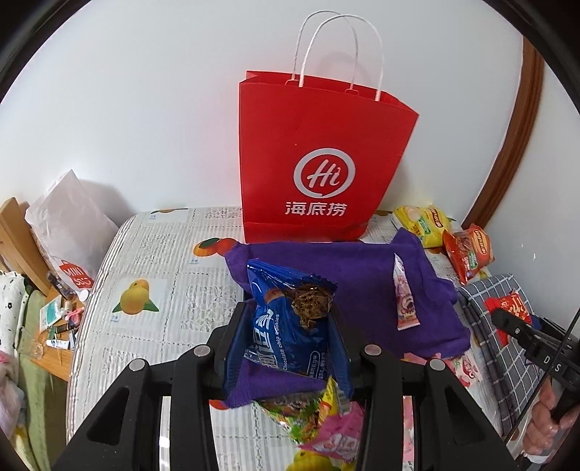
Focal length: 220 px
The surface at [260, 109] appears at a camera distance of 20cm.
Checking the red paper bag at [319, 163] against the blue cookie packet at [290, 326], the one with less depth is the blue cookie packet.
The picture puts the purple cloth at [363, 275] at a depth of 35cm.
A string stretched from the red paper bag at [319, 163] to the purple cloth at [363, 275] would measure 20cm.
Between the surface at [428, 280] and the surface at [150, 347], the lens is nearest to the surface at [150, 347].
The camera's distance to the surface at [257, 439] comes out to 18cm.
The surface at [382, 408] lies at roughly 5cm from the camera.
